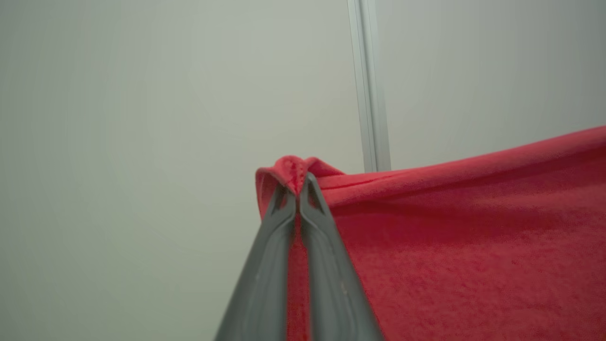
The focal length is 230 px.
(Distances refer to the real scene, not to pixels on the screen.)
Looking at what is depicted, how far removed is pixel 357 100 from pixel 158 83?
1.497 feet

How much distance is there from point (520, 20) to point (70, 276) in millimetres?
1237

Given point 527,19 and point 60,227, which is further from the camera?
point 527,19

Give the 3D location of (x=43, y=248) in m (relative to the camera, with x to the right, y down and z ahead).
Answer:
(-0.561, 0.183, 0.472)

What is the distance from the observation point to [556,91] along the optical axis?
1.898 feet

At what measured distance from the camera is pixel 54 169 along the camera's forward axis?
0.482 metres

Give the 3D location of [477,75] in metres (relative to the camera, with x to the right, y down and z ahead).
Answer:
(0.440, -0.223, 0.572)

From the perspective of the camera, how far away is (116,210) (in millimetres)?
491

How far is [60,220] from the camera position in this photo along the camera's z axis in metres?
0.478

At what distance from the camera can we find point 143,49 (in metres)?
0.511

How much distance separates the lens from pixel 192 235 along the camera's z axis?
50.6cm

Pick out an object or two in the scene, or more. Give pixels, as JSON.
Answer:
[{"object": "red garment", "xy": [473, 227]}]

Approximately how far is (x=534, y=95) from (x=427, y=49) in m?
0.311

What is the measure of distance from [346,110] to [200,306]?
1.795 feet

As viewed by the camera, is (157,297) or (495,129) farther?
(495,129)

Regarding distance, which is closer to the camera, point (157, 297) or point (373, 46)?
point (157, 297)

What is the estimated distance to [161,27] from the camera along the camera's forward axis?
1.692 feet

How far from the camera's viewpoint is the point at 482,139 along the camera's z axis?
578 mm
